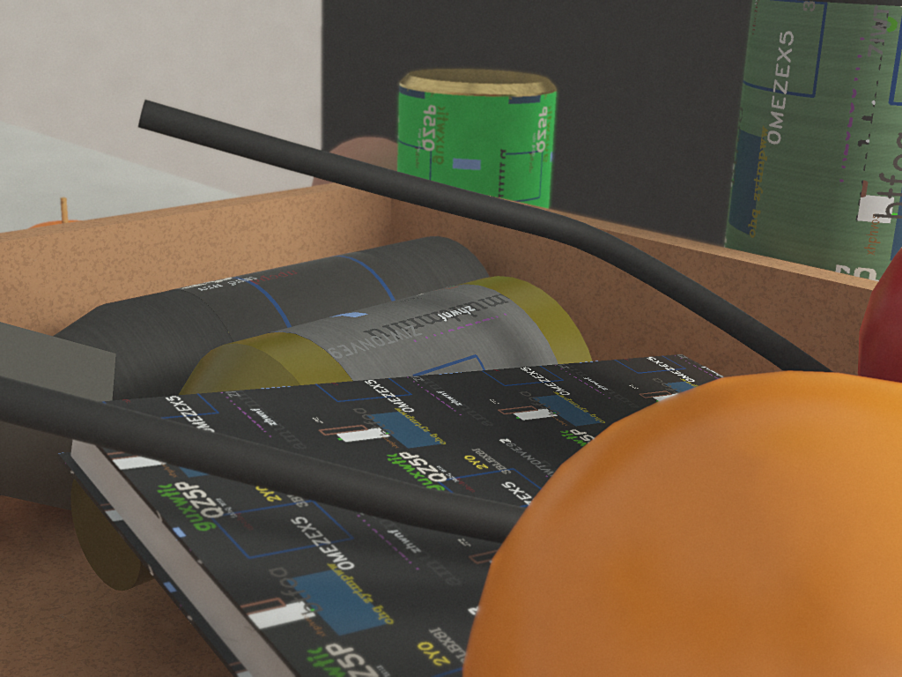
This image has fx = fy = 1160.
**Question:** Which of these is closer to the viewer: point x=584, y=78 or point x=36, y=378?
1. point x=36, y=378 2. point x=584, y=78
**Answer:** 1

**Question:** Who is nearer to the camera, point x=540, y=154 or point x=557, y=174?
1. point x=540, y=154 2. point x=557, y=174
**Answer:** 1

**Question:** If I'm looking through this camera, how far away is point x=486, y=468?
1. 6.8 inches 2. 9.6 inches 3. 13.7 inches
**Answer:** 2

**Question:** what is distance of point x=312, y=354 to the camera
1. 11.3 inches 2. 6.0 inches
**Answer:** 1

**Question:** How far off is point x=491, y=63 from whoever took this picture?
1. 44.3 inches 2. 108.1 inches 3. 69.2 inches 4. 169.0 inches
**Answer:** 2

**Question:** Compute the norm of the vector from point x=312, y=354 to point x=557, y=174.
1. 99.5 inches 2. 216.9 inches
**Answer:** 1

